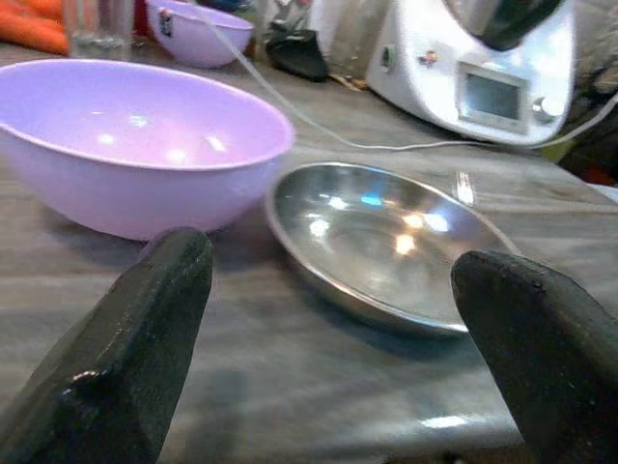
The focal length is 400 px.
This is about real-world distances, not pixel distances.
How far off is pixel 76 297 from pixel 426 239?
0.210 m

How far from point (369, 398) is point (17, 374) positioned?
0.440 ft

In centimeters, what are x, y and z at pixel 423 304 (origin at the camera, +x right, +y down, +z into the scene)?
(6.4, 4.1, 22.7)

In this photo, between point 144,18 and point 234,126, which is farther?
point 144,18

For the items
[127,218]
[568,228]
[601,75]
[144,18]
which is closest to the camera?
[127,218]

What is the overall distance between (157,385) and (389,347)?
0.483ft

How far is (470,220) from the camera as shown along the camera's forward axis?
0.893 feet

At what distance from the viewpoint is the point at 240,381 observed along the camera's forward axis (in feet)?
0.525

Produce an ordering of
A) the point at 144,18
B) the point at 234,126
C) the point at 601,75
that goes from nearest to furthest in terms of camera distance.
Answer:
the point at 234,126 < the point at 144,18 < the point at 601,75

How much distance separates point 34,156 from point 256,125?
0.401 ft

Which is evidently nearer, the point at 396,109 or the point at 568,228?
the point at 568,228

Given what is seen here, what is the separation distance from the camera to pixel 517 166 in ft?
1.775

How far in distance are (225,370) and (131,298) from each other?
0.349ft

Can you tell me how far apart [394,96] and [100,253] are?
1.652 ft

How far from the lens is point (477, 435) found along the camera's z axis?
0.172 m

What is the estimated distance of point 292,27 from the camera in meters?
0.635

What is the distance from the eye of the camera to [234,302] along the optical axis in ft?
0.633

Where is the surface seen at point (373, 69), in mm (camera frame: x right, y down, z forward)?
(101, -268, 644)

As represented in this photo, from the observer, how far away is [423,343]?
0.203 meters

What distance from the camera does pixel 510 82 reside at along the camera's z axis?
571 millimetres

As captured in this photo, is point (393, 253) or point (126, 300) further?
point (393, 253)

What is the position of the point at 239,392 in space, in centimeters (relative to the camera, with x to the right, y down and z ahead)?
(-2.8, 6.4, 15.6)

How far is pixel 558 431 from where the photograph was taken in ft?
0.218
